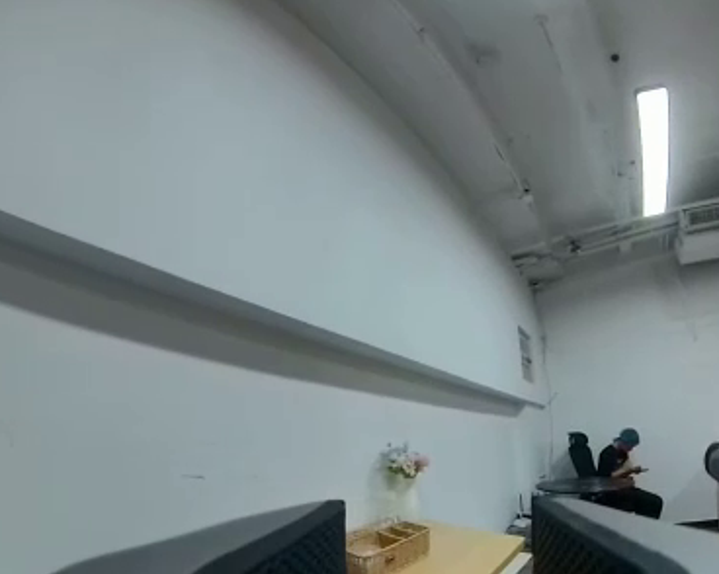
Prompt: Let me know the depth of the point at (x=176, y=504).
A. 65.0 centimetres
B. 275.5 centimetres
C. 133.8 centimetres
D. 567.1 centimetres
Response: A. 65.0 centimetres

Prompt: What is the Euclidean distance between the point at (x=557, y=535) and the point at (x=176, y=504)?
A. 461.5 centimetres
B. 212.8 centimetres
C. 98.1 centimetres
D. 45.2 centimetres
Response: C. 98.1 centimetres

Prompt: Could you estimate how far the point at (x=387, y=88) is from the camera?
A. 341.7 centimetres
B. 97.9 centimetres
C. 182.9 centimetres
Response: C. 182.9 centimetres

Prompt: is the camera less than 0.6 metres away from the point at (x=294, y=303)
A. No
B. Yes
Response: A. No

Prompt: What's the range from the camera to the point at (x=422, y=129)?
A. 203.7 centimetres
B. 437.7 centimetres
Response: A. 203.7 centimetres

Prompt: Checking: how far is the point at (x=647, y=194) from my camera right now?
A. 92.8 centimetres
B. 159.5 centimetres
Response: B. 159.5 centimetres

